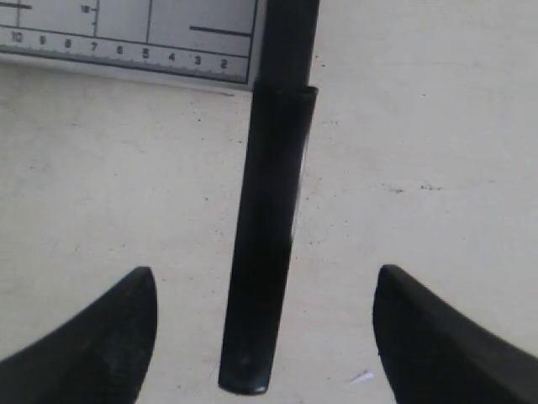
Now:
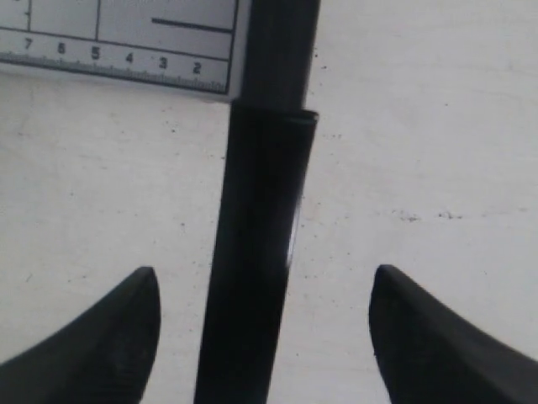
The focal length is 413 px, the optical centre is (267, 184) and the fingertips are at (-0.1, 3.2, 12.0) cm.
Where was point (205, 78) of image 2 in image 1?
[230, 71]
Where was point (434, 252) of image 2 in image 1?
[418, 220]
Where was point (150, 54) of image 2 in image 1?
[188, 53]
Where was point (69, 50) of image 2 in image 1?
[125, 52]
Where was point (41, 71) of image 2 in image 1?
[101, 68]
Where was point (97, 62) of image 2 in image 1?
[147, 60]
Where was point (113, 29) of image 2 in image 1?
[160, 35]
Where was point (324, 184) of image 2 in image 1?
[324, 163]
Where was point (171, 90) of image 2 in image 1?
[202, 81]
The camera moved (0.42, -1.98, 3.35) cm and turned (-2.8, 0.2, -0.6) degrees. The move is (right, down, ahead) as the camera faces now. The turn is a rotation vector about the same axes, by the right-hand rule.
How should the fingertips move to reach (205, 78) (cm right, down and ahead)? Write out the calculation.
Match in image 1: (230, 71)
Lens distortion: small
Corrected for the turn = (230, 71) rotated by (2.8, -0.2, 0.6) degrees = (229, 49)
Parallax in y = 49 − 78 = -29 px
Pixels from centre = 49 − 184 = -135 px
Depth = (focal length × move down − pixels from centre × move ahead) / parallax = (413 × (-1.98) − (-135) × 3.35) / (-29) = (-817.74 − (-452.25)) / (-29) = -365.49 / (-29) = 12.6 cm
Right of the camera = (x − centre x) × depth / focal length = (205 − 267) × 12.6 / 413 = -1.9 cm
Down from the camera = (y − centre y) × depth / focal length = (78 − 184) × 12.6 / 413 = -3.2 cm
From the fingertips = (right, down, depth) − fingertips = (-1.9, -3.2, 12.6) − (-0.1, 3.2, 12.0) = (-1.8, -6.4, 0.6) cm
Would the fingertips close on that exact spot? no
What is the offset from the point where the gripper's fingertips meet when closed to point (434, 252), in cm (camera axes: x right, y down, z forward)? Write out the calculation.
Match in image 1: (418, 220)
Lens distortion: small
Corrected for the turn = (418, 220) rotated by (2.8, -0.2, 0.6) degrees = (416, 201)
Parallax in y = 201 − 252 = -51 px
Pixels from centre = 201 − 184 = 17 px
Depth = (focal length × move down − pixels from centre × move ahead) / parallax = (413 × (-1.98) − 17 × 3.35) / (-51) = (-817.74 − 56.95) / (-51) = -874.69 / (-51) = 17.2 cm
Right of the camera = (x − centre x) × depth / focal length = (434 − 267) × 17.2 / 413 = 7.0 cm
Down from the camera = (y − centre y) × depth / focal length = (252 − 184) × 17.2 / 413 = 2.8 cm
From the fingertips = (right, down, depth) − fingertips = (7.0, 2.8, 17.2) − (-0.1, 3.2, 12.0) = (7.1, -0.4, 5.2) cm
Would the fingertips close on that exact spot? no
